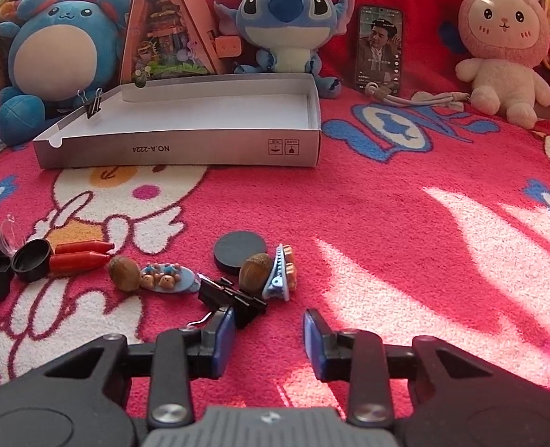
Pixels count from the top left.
The range from the camera to the white box seen at column 178, row 151 is 30 cm.
Seen from the camera, pixel column 196, row 63 lies at a depth of 48 cm.
The blue charm seen at column 166, row 280 appears at a camera distance of 19 cm.
The black disc seen at column 239, row 249 appears at a camera distance of 22 cm.
The camera is separated from the blue hair clip seen at column 278, row 275 by 19 cm.
Pixel column 165, row 238 sits deeper in the scene than pixel column 261, row 326, by 6 cm.
